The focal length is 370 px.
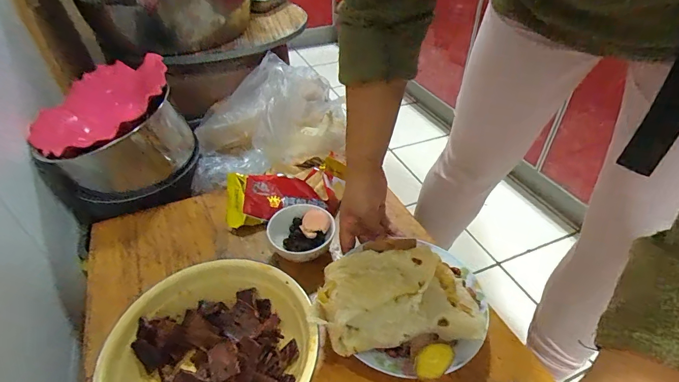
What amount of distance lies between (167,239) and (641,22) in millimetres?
682

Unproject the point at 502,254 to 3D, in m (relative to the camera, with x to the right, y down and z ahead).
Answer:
(0.520, 0.203, 1.186)

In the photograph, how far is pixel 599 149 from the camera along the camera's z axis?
100.4 centimetres

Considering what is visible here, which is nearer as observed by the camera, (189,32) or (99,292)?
(99,292)

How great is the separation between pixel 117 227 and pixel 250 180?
0.23 metres

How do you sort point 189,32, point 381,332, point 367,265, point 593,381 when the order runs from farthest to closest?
point 189,32 > point 367,265 > point 381,332 > point 593,381

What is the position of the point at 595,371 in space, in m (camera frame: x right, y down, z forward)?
(0.176, 0.125, 0.257)

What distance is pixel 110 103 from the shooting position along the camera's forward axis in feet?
2.15

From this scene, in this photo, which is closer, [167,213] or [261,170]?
[167,213]

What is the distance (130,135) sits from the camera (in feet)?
1.93

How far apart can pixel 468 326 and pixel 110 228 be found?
1.835 ft

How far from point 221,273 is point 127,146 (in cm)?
28.6

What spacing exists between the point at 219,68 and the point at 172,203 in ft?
1.43

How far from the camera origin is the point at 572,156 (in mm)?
1073

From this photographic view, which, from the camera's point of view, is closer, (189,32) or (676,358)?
(676,358)

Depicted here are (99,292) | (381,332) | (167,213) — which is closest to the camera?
(381,332)

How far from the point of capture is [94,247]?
57.0 cm

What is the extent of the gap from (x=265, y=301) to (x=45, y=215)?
0.44m

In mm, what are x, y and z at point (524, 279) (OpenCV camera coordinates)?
(590, 281, 1188)

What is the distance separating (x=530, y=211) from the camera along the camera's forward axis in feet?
3.94

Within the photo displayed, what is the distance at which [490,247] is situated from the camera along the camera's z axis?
1203 millimetres

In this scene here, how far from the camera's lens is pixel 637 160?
384 mm

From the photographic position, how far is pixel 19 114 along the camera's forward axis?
0.65 metres
